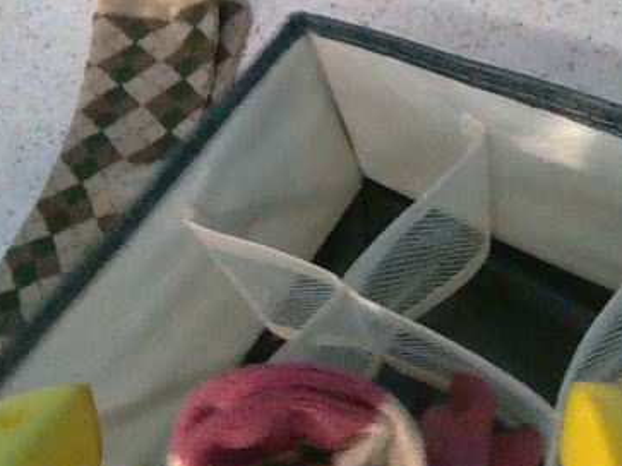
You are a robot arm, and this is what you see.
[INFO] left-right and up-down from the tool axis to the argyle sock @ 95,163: left by 113 millimetres, down by 72 millimetres
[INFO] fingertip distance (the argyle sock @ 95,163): 266 millimetres
